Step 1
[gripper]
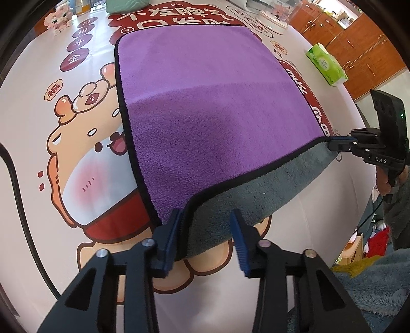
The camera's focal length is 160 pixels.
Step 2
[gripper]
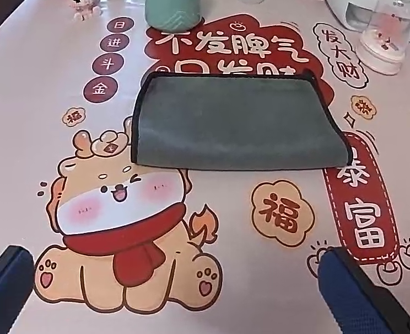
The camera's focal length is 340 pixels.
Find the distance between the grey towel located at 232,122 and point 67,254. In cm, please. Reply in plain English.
The actual distance between the grey towel located at 232,122 and point 67,254 is close to 27.9 cm.
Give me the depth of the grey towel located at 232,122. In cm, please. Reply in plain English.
The grey towel located at 232,122 is at a depth of 47.3 cm.
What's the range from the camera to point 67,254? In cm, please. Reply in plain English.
As far as I can tell, point 67,254 is 35.4 cm from the camera.
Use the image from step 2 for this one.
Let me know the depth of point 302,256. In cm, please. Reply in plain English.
The distance between the camera and point 302,256 comes out to 37.4 cm.
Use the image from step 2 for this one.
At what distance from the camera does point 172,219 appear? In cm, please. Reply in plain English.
The distance from the camera to point 172,219 is 39.1 cm.
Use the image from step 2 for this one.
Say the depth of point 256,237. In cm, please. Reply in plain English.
Point 256,237 sits 38.5 cm from the camera.
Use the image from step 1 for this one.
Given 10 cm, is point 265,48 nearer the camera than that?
Nope.
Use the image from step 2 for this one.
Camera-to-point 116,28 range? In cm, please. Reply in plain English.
Along the camera's viewing axis, point 116,28 is 62.7 cm out.
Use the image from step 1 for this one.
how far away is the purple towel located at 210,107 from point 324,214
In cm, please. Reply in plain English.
The distance from point 324,214 to the purple towel located at 210,107 is 22.1 cm.
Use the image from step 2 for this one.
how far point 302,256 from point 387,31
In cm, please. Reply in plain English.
Straight-line distance, point 302,256 to point 387,31: 47.2 cm.
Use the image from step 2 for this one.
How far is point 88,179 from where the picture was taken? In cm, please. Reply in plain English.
Along the camera's viewing axis, point 88,179 is 41.5 cm out.
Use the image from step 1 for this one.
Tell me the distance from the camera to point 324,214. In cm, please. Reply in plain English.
Point 324,214 lies at roughly 18.1 cm from the camera.
